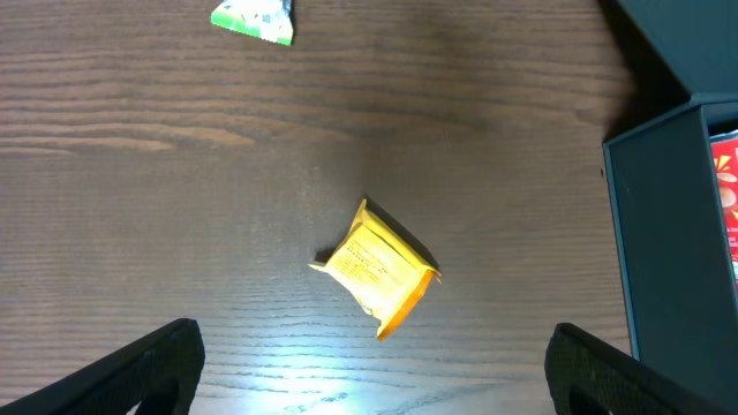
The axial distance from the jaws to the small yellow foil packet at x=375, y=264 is 131 millimeters.
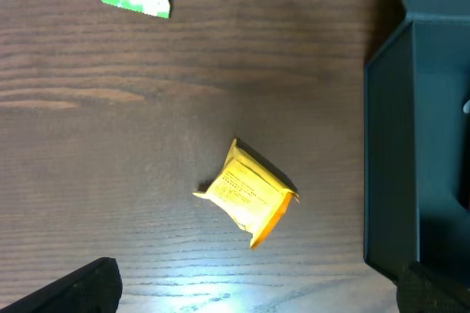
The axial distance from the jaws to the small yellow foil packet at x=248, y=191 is 142 millimeters.
